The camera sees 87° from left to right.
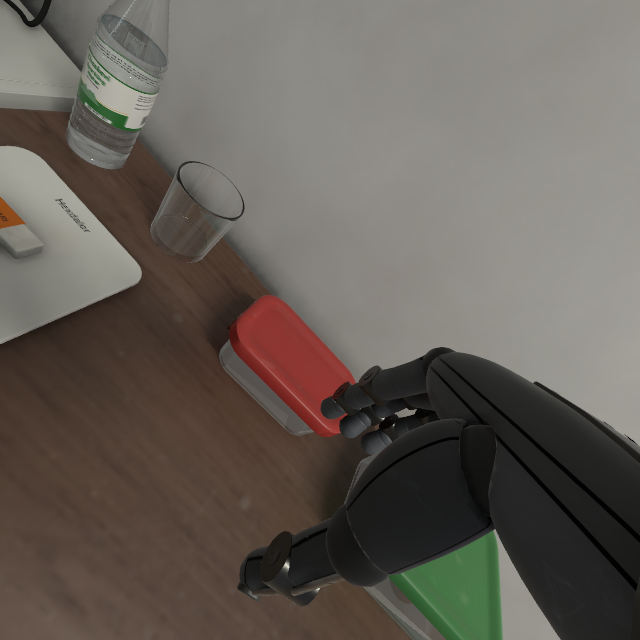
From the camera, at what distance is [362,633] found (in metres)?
0.339

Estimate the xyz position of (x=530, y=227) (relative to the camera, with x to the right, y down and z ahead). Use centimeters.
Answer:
(21.9, -9.6, 34.8)

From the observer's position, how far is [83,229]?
12.84 inches

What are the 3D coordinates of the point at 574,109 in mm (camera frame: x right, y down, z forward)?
(225, -186, 296)

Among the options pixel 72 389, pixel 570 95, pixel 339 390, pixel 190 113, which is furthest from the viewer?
pixel 190 113

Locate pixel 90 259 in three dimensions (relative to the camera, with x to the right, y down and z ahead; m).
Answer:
(-0.217, -0.057, 0.317)

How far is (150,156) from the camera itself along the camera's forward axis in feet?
1.531

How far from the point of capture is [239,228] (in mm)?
486

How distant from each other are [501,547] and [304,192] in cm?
65.9

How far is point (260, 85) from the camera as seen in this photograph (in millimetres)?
387

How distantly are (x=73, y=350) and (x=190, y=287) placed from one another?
0.145 metres

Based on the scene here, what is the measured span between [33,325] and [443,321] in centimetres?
41.7

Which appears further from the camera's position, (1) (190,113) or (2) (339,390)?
(1) (190,113)

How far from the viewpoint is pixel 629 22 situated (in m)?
0.262

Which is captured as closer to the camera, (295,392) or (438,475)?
(438,475)

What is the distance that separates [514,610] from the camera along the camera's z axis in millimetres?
635

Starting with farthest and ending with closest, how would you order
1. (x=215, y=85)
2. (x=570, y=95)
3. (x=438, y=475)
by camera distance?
1. (x=215, y=85)
2. (x=570, y=95)
3. (x=438, y=475)

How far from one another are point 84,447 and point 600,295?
0.501 meters

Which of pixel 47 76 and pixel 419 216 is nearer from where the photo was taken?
pixel 419 216

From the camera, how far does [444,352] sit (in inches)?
4.60

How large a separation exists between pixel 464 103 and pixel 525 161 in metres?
0.081

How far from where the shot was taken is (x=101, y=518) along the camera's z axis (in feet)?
0.806

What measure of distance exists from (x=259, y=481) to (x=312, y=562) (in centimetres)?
27.8
